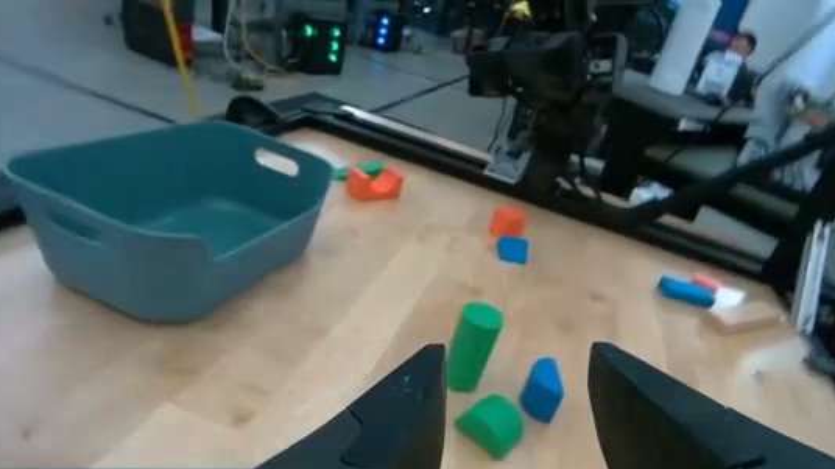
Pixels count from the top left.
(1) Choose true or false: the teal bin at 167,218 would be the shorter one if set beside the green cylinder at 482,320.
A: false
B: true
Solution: A
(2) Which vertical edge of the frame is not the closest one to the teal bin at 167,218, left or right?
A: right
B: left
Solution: A
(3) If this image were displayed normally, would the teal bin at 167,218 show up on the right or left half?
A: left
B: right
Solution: A
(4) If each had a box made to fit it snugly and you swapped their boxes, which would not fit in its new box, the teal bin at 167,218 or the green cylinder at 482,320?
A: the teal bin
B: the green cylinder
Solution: A
